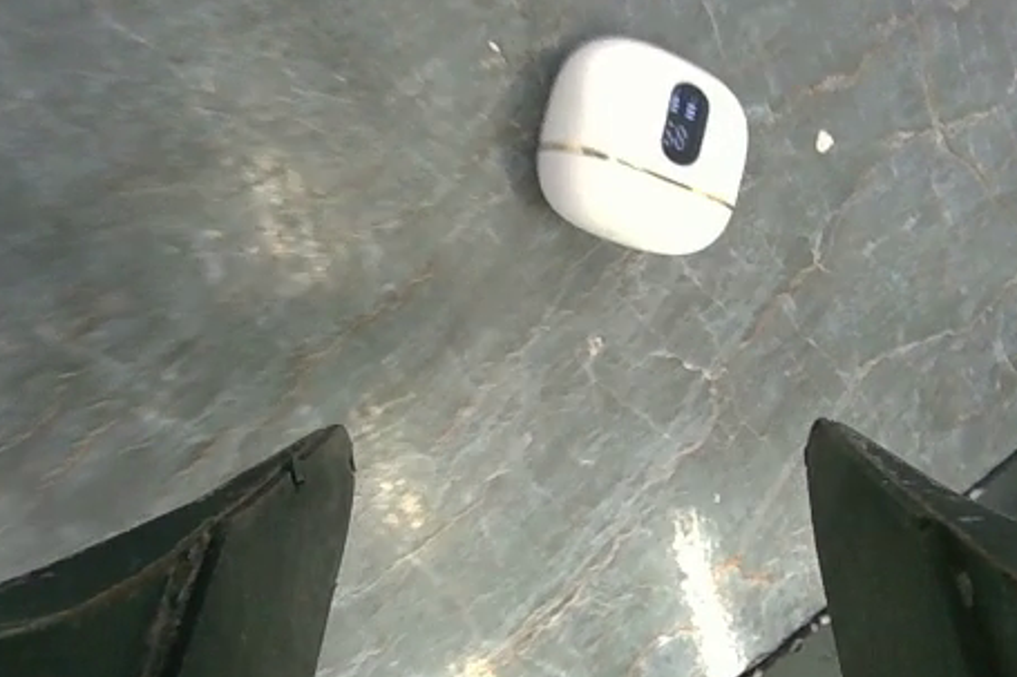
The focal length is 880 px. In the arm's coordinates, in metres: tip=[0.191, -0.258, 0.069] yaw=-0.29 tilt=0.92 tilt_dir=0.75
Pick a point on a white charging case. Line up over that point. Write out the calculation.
White charging case: at (644, 128)
Going straight down, the gripper lands at: (433, 394)
Error right in the picture: about 0.040 m
Error up in the picture: about 0.059 m
Picture right, in the arm's axes = (cos(yaw), sin(yaw)) = (cos(-0.29), sin(-0.29)) = (0.958, -0.286)
Picture up, in the arm's axes = (-sin(yaw), cos(yaw)) = (0.286, 0.958)
Move = error right * picture right + error up * picture up = 0.040 * (0.958, -0.286) + 0.059 * (0.286, 0.958) = (0.055, 0.045) m
Goal = tip + move = (0.191, -0.258) + (0.055, 0.045) = (0.246, -0.213) m
Length of the move = sqrt(0.055^2 + 0.045^2) = 0.071 m
Lined up before moving (within 0.02 m)? 0.071 >= 0.02, so no
